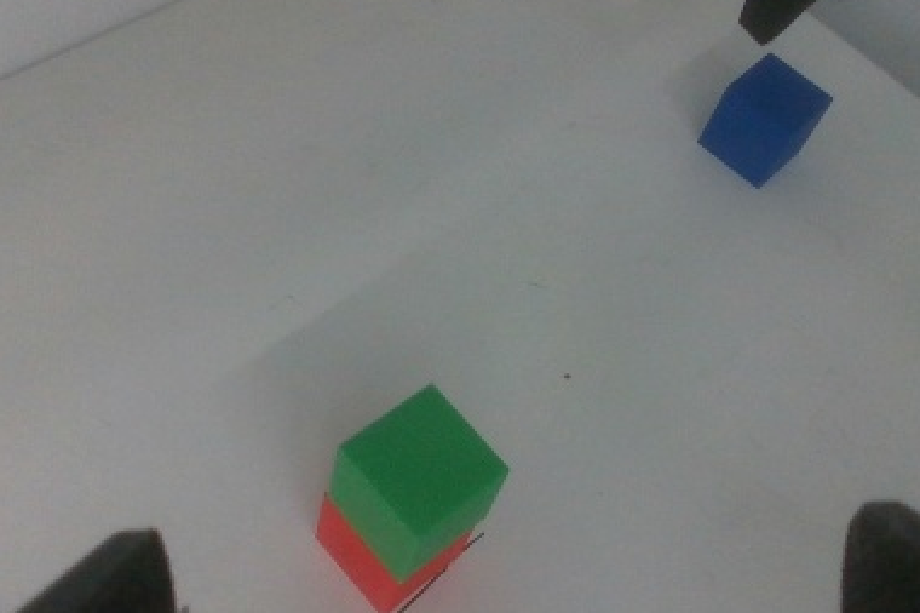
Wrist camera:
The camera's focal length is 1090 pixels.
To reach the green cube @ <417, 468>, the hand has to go left.
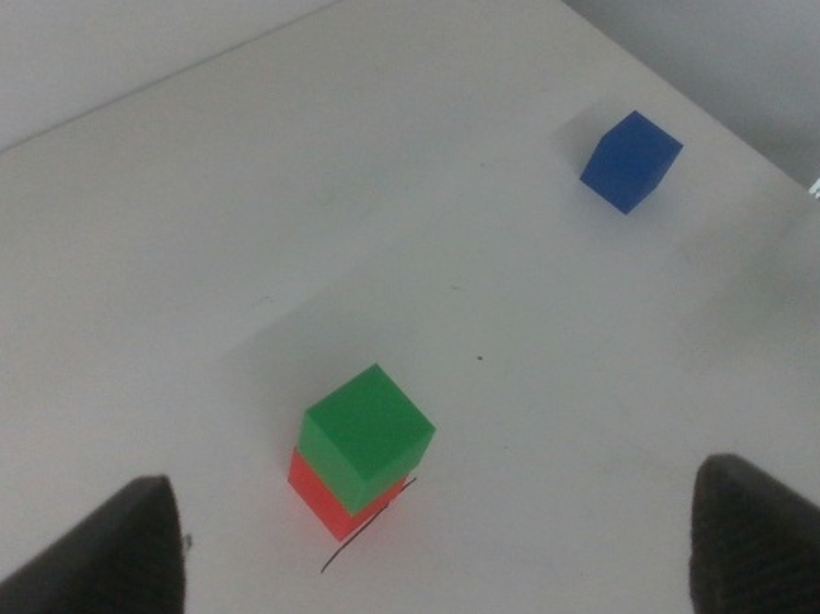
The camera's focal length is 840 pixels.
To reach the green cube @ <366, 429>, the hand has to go left.
